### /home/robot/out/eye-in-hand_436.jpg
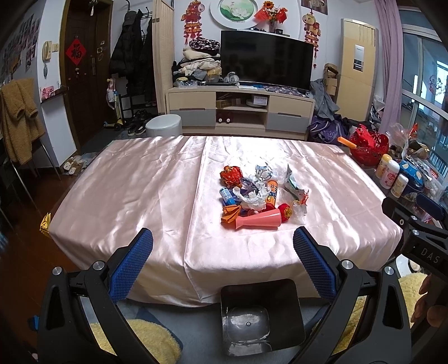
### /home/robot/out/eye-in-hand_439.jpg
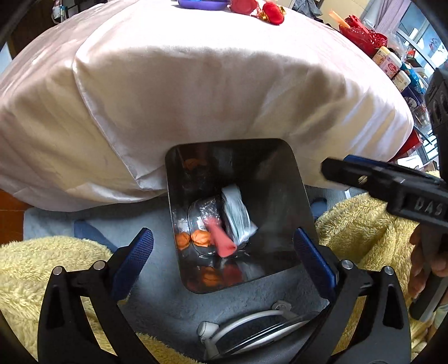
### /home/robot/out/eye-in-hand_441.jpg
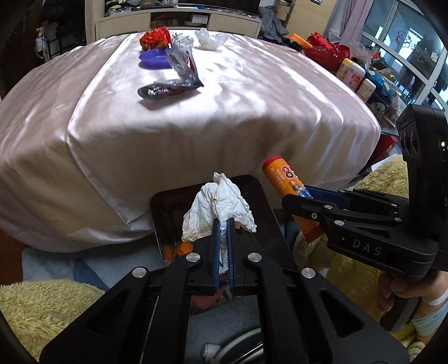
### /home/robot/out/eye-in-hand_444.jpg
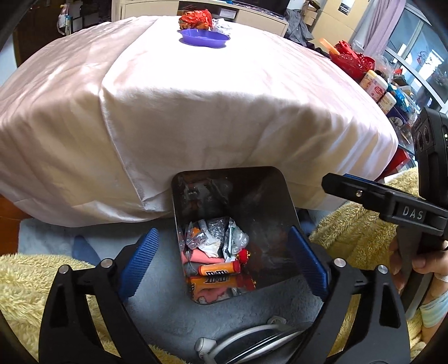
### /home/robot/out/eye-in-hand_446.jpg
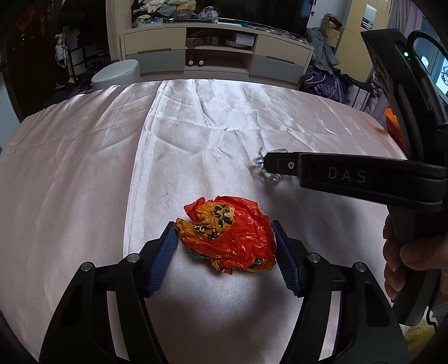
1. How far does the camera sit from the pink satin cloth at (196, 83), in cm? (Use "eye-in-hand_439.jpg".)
12.0cm
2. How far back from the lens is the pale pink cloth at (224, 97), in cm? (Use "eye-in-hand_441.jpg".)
16.9cm
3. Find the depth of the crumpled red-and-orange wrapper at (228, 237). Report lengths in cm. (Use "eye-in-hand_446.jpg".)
9.6cm
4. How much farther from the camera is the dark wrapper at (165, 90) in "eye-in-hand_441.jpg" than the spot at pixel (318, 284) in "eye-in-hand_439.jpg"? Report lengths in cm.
7.2cm
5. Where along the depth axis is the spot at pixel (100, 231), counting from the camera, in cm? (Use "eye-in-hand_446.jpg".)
11.2cm
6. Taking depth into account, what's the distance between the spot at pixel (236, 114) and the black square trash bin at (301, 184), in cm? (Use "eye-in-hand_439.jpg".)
14.8cm
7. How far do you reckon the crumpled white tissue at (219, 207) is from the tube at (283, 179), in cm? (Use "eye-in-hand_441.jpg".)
7.8cm
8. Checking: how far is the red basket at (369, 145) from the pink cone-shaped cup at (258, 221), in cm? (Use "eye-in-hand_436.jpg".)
60.6cm
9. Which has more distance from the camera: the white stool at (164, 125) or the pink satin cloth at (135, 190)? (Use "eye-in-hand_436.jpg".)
the white stool
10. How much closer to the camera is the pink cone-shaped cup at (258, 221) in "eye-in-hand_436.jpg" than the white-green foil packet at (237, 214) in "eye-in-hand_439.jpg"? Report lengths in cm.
7.0cm
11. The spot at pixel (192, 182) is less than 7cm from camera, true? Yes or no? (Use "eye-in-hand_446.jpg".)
no
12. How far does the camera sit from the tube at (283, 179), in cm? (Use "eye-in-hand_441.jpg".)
16.6cm
